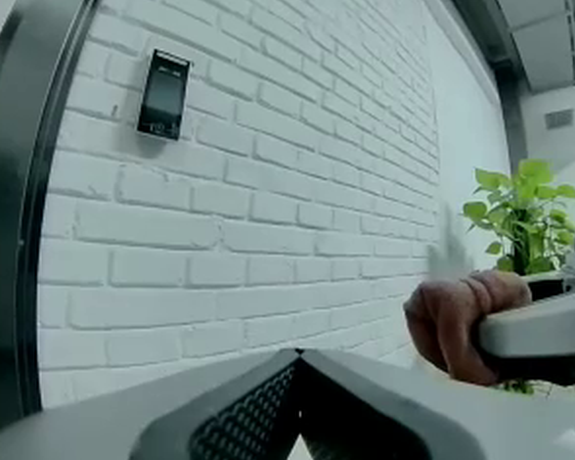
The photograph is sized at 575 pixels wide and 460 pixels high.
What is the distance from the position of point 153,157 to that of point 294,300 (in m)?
0.421

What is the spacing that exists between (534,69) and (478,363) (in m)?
4.098

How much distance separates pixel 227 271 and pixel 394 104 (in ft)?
2.924

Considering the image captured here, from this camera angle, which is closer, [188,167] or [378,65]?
[188,167]

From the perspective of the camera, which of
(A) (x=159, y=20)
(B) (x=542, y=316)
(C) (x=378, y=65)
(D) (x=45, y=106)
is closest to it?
(B) (x=542, y=316)

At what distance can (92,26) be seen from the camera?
38.0cm

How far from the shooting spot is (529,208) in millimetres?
1148

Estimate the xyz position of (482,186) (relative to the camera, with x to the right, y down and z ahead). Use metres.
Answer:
(0.925, -0.196, 1.232)

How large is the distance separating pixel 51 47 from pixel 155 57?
169mm

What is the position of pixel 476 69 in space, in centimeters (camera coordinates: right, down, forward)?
(164.3, -138.8, 207.6)

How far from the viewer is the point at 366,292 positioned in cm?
85.6

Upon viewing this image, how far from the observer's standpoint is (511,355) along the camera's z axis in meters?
0.146

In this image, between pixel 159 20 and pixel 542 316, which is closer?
pixel 542 316

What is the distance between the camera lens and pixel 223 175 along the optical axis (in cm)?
55.5

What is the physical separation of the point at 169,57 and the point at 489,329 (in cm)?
57.2

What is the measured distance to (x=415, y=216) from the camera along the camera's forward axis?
1.087 m

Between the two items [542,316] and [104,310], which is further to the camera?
[104,310]

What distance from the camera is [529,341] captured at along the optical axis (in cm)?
14.0

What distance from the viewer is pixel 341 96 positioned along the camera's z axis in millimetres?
805

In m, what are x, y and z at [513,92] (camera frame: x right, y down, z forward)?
(2.951, -1.764, 3.020)

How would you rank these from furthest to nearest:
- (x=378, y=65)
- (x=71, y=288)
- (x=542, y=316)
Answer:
1. (x=378, y=65)
2. (x=71, y=288)
3. (x=542, y=316)

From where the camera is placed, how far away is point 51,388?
0.349 m

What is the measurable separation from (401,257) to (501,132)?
3007 mm
